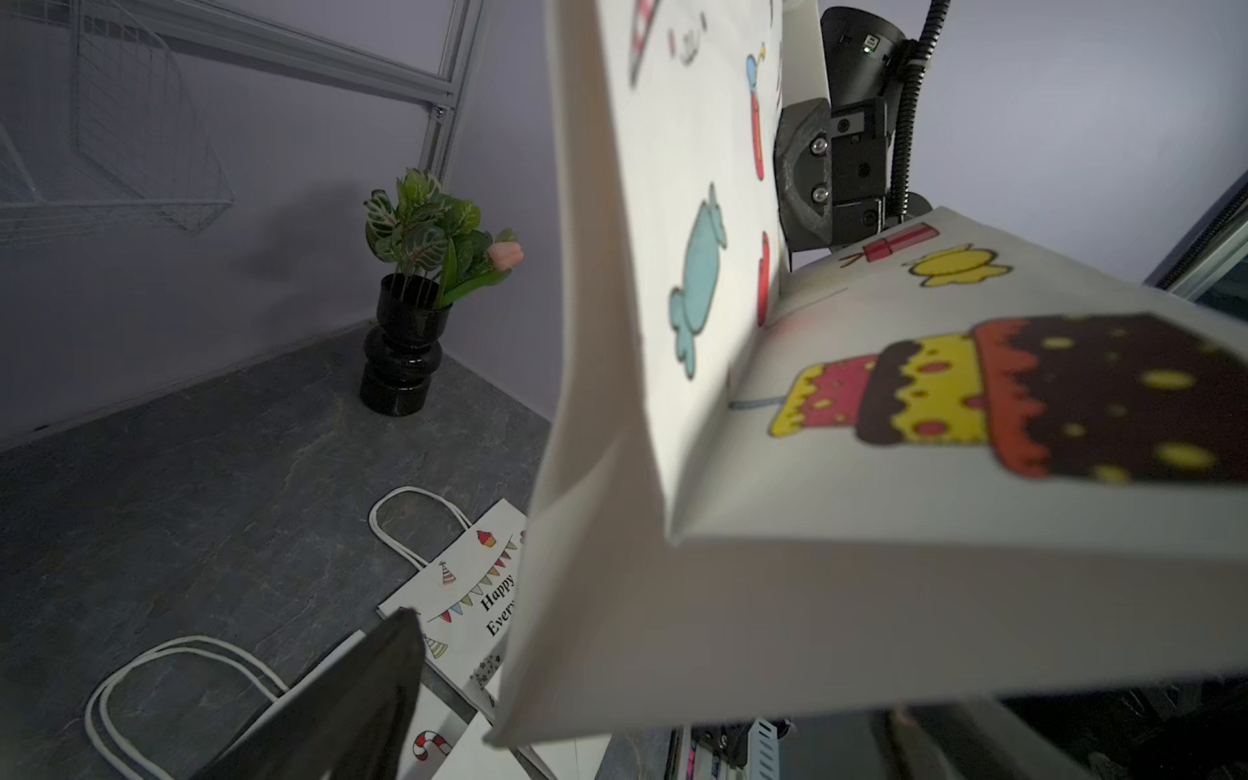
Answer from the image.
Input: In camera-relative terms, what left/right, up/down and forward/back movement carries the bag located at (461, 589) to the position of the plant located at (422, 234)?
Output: left: 7.6 centimetres, up: 40.6 centimetres, forward: 6.5 centimetres
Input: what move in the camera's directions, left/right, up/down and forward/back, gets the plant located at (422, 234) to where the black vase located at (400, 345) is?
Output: left: 4.8 centimetres, down: 13.3 centimetres, forward: 3.6 centimetres
